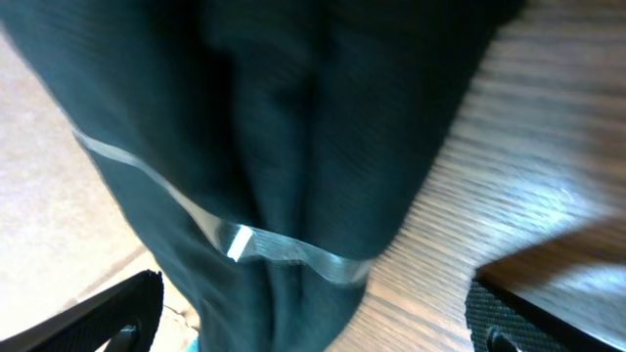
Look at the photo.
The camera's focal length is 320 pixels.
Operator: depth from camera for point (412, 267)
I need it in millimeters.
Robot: 113mm
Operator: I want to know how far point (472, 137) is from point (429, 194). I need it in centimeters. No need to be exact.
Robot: 2cm
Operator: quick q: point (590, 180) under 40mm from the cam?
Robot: nope
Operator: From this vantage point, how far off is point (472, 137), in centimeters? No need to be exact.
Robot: 7cm
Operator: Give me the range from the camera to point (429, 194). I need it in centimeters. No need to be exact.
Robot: 9cm
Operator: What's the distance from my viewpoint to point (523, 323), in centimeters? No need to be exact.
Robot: 7cm
